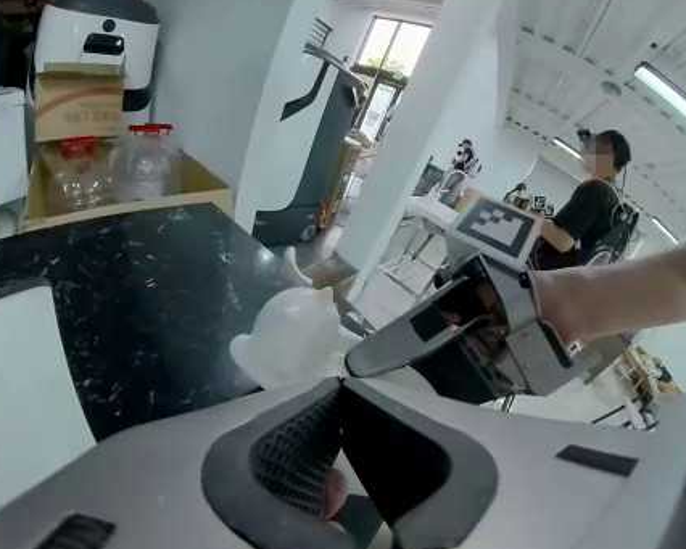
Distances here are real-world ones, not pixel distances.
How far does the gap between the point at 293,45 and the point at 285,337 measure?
0.764m

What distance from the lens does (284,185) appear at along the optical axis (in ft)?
3.775

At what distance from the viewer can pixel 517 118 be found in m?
3.679

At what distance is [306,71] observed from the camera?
851 millimetres

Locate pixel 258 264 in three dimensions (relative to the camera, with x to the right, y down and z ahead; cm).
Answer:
(-12.1, -1.3, 33.6)

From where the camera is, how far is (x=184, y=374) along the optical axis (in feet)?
0.599

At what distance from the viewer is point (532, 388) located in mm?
140

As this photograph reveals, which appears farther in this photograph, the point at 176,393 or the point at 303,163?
the point at 303,163

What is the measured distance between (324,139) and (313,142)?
0.080 metres

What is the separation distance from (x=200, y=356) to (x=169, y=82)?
1.278 meters

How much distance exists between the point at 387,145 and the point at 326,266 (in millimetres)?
781

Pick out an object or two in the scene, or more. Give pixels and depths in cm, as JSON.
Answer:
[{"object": "figurine", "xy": [292, 334], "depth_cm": 15.9}]

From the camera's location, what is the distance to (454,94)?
101.1 centimetres

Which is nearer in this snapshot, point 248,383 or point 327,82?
point 248,383

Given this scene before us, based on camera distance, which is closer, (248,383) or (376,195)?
(248,383)

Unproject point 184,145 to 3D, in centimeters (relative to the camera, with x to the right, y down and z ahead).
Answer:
(-64.6, -52.0, 80.9)

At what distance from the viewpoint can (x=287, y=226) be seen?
133.8 centimetres

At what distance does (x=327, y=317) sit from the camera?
0.169m
